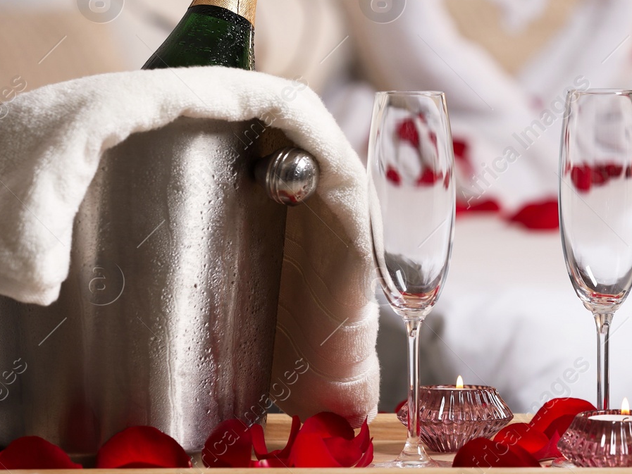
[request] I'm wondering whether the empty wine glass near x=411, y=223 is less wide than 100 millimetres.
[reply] yep
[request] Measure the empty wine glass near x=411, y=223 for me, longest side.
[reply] around 24.5 centimetres
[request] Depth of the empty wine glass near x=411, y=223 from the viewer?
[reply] around 114.5 centimetres
